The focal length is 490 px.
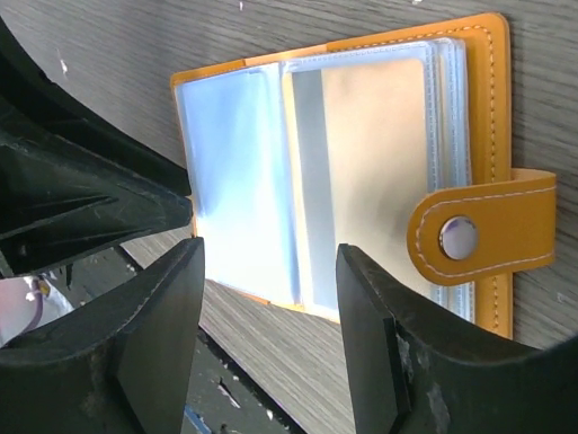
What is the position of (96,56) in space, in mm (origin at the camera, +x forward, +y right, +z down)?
(294, -120, -99)

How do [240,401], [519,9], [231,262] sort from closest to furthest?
1. [519,9]
2. [231,262]
3. [240,401]

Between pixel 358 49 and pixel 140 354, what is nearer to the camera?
pixel 140 354

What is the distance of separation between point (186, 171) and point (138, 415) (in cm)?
16.6

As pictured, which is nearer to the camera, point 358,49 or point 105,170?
point 358,49

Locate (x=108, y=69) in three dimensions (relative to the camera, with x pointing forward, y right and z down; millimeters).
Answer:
(285, -108, -89)

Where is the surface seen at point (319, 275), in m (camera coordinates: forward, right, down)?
(0.181, 0.011, 0.021)

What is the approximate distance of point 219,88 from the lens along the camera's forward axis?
196 mm

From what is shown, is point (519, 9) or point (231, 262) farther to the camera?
point (231, 262)

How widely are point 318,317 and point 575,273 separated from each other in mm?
102

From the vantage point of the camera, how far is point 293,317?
216 mm

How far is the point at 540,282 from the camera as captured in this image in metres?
0.14

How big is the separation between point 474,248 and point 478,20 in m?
0.06

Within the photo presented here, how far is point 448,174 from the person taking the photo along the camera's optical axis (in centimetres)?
13.4

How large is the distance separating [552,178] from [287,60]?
0.296 ft

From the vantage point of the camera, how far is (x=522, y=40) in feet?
0.41

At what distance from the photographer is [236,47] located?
7.88 inches

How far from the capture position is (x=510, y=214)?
0.12 meters

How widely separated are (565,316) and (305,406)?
128 mm

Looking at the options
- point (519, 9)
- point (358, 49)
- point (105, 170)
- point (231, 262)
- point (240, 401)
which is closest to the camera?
point (519, 9)

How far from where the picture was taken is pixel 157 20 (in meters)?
0.24

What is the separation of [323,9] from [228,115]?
57 millimetres

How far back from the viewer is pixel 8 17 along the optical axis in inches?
15.36
